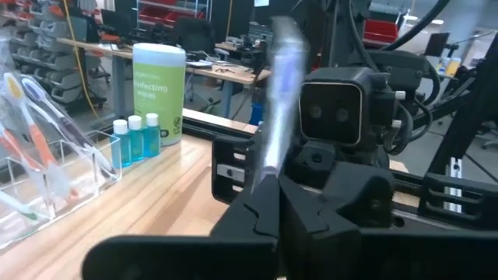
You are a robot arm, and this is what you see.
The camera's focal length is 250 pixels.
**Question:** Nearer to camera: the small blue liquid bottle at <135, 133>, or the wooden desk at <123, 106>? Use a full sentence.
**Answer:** Between the small blue liquid bottle at <135, 133> and the wooden desk at <123, 106>, the one closer to the camera is the small blue liquid bottle.

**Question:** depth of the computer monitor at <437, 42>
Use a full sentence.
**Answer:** By my estimate, the computer monitor at <437, 42> is 3119 mm from the camera.

